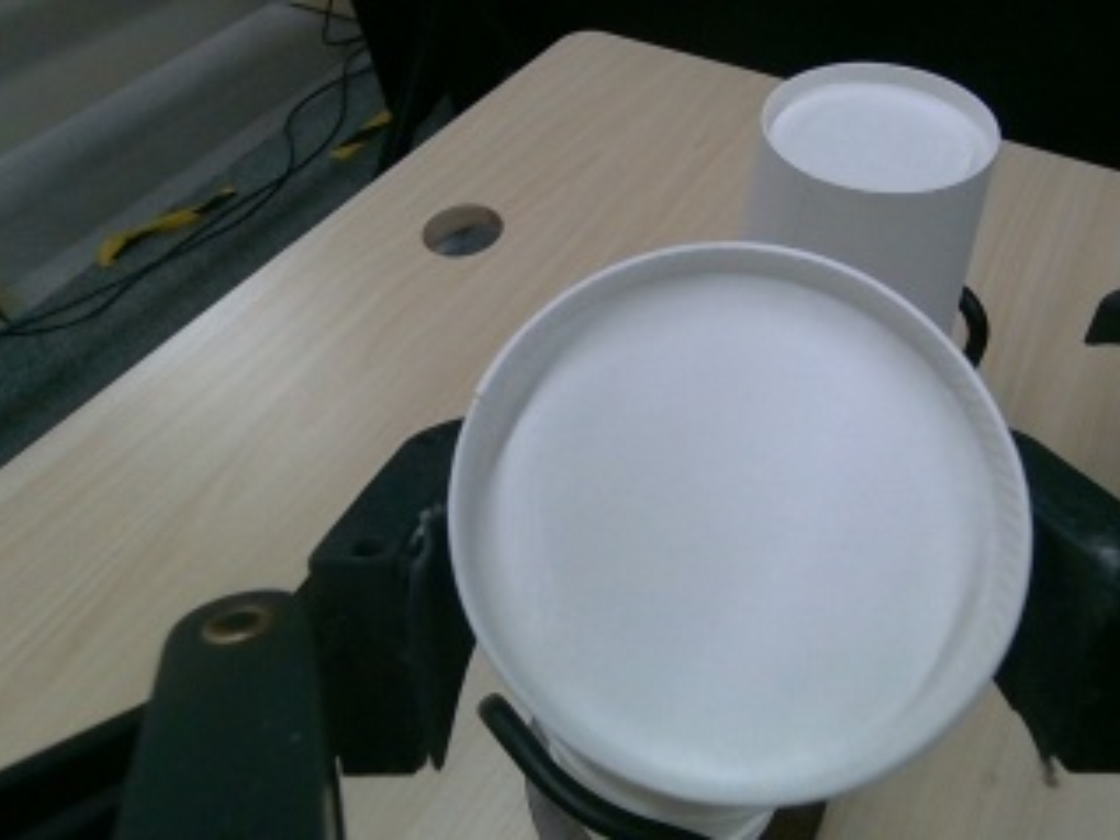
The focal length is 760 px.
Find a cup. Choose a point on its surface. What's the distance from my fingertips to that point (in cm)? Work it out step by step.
Where the fingertips would meet: at (706, 471), depth ≈ 11.4 cm
Cup: at (880, 138), depth ≈ 17.1 cm
Ahead = object depth − fingertip depth = 17.1 − 11.4 = 5.7 cm
Right of the fingertips ≈ 4.4 cm
Down from the fingertips ≈ -7.2 cm
Total distance = √(ahead² + right² + down²) = √(5.7² + 4.4² + (-7.2)²) = 10.2 cm
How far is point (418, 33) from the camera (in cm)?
137.6
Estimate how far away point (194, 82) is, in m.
1.686
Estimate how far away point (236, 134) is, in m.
1.742
